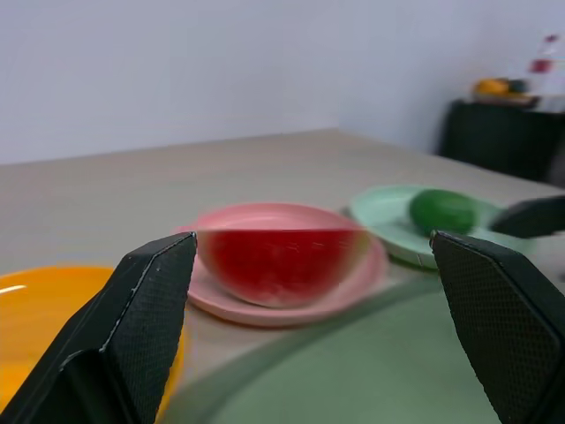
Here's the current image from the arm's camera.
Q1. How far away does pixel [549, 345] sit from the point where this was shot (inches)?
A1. I'd say 2.3 in.

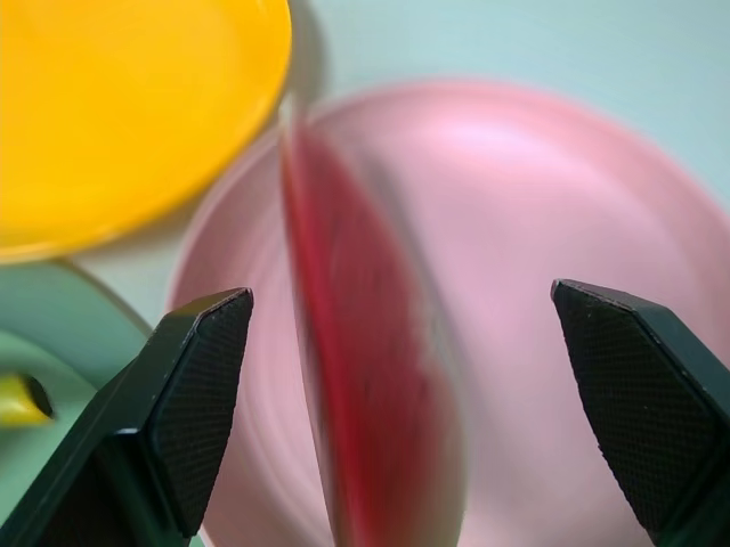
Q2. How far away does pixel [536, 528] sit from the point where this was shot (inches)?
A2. I'd say 5.3 in.

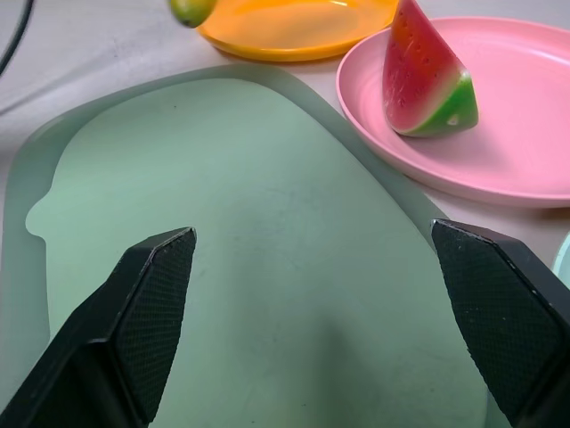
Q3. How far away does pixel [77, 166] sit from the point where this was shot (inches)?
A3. I'd say 9.2 in.

